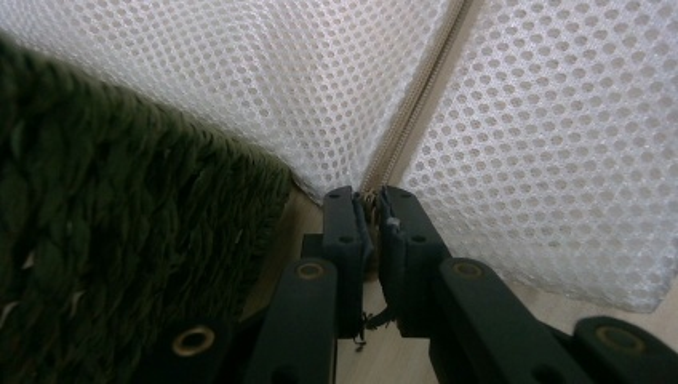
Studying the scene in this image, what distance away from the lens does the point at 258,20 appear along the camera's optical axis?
0.378ft

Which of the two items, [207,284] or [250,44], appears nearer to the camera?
[207,284]

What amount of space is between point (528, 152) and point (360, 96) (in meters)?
0.050

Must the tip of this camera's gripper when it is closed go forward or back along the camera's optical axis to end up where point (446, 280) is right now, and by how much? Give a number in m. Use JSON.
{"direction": "back", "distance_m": 0.049}

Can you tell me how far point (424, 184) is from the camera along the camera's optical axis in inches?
3.98

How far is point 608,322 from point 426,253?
32mm

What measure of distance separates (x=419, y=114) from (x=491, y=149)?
0.023 meters

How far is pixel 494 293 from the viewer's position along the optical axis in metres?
0.060

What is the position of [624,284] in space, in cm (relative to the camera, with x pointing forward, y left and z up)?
(8.6, -7.2, -2.3)

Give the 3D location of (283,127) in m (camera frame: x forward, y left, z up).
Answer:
(0.109, 0.017, 0.020)

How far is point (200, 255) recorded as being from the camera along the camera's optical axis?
8.5cm

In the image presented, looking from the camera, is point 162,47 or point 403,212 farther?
point 162,47

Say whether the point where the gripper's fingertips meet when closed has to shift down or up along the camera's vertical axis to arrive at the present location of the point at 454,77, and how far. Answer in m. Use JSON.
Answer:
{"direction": "up", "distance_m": 0.040}

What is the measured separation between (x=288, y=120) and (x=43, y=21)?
0.396 feet

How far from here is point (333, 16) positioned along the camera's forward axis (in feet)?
0.369

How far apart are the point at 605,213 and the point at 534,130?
2.7cm

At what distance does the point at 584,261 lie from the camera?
0.089 m

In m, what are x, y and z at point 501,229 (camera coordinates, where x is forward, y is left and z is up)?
(0.096, -0.046, -0.011)

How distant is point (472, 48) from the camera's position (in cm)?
9.9

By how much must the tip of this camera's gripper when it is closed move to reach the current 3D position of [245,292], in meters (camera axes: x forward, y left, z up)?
(0.003, 0.041, -0.027)

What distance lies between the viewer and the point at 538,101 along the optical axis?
3.67 inches

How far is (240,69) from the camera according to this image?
0.367ft

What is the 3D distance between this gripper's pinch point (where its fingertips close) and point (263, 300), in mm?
52
